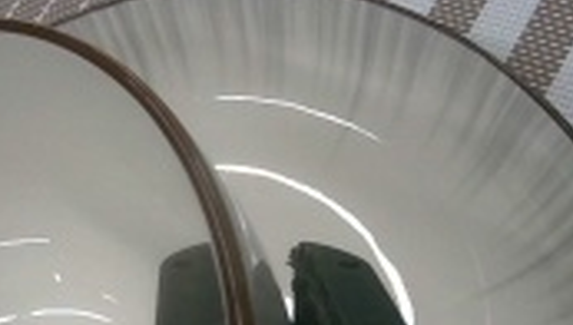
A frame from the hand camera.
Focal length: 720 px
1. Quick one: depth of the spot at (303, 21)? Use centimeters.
16.3cm from the camera.
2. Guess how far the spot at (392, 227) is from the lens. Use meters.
0.156m or so.
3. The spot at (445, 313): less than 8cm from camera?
No.
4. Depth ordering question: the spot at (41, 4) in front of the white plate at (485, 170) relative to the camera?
No.
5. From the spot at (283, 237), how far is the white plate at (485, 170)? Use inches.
Roughly 1.8in in a straight line.
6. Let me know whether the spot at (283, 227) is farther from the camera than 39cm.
No.
